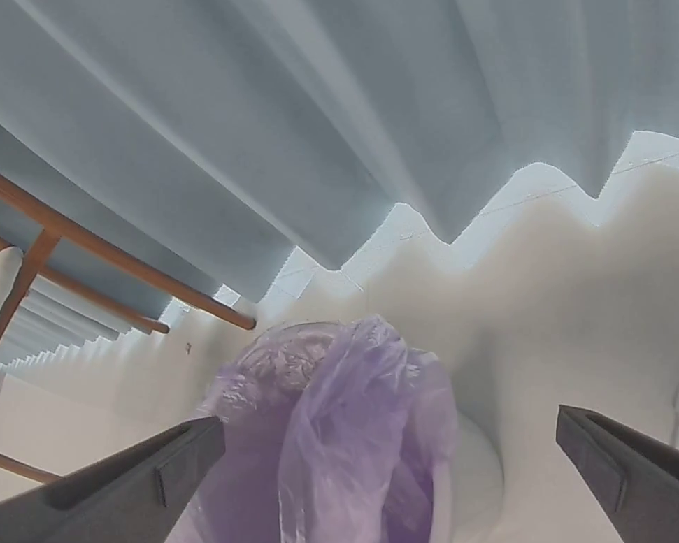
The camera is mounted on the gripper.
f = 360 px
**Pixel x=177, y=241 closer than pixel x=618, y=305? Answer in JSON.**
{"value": false}

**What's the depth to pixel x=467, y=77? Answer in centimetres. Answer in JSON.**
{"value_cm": 35.3}

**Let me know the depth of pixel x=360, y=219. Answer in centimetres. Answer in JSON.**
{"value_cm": 55.4}

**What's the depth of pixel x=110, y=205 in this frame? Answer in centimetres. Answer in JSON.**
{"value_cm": 47.8}

